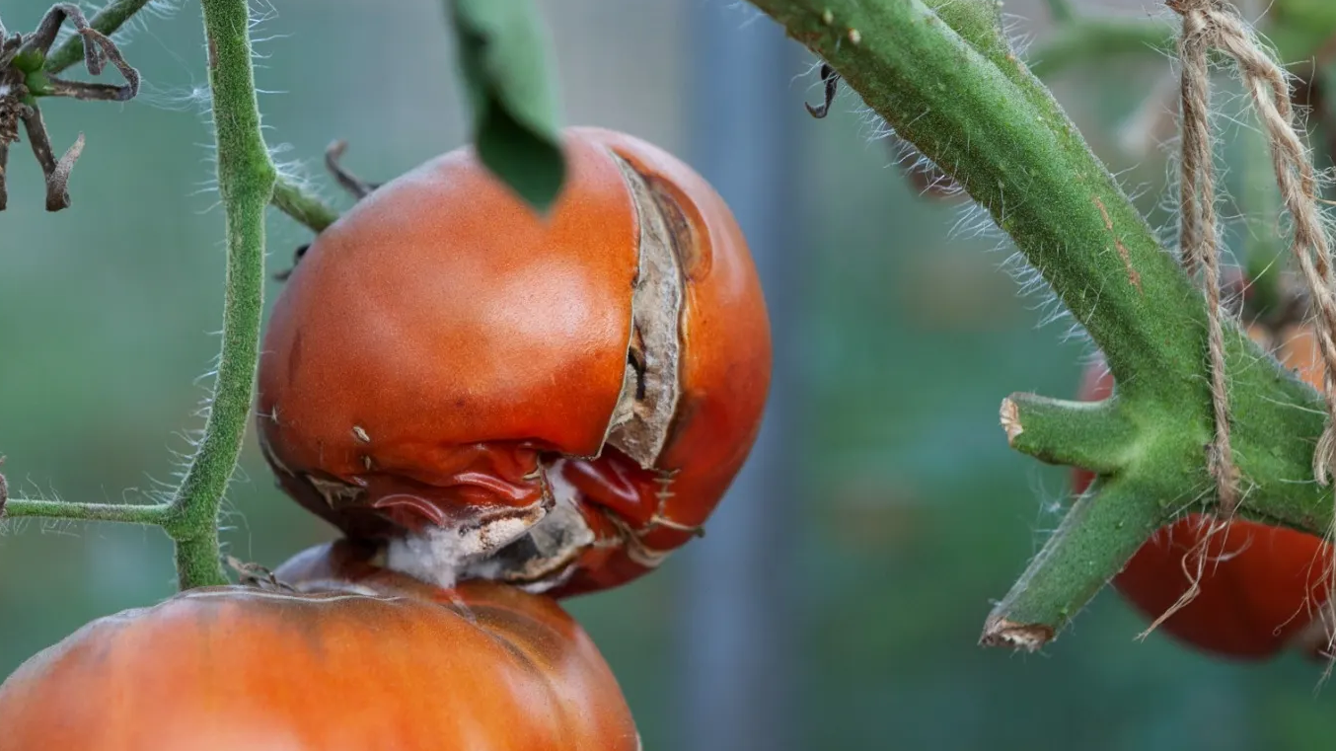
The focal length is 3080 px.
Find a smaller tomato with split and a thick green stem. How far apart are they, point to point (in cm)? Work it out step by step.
Smaller tomato with split: pixel (520, 368), depth: about 39.7 cm
Thick green stem: pixel (950, 111), depth: about 37.8 cm
Difference in the image plane: about 6.1 cm
Depth difference = 39.7 - 37.8 = 1.9 cm
Straight-line distance = sqrt(difference in the image plane^2 + depth difference^2) = sqrt(6.1^2 + 1.9^2) = 6.4 cm
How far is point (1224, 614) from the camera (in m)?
0.499
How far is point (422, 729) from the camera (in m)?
0.384
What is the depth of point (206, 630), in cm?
38.5
